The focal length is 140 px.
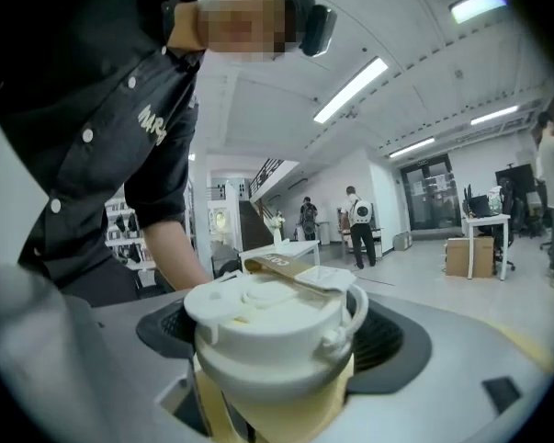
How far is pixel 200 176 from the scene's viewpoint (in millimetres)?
2428

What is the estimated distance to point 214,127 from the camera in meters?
2.22

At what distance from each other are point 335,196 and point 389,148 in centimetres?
216.3

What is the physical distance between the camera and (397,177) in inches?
152.02

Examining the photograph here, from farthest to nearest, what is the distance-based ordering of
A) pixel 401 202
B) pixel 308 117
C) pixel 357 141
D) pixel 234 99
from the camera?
pixel 401 202, pixel 357 141, pixel 308 117, pixel 234 99

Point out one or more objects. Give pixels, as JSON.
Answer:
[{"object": "lid", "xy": [265, 326]}, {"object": "strap", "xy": [278, 264]}]

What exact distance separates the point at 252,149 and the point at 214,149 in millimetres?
831

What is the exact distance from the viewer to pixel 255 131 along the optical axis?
2.56 meters

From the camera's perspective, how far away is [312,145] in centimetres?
316.0

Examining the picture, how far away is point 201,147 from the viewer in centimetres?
244.1

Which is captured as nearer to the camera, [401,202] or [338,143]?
[338,143]

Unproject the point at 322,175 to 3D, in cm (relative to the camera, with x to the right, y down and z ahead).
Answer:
(155.6, -161.0, 455.9)

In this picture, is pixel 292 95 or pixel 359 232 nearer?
pixel 292 95

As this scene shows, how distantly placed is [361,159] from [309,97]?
7.483 ft

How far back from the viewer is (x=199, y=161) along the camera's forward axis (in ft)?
7.96

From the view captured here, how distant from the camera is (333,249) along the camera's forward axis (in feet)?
12.36

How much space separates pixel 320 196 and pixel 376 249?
260.4 cm

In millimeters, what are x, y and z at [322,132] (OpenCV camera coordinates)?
(1013, -2000, 2750)
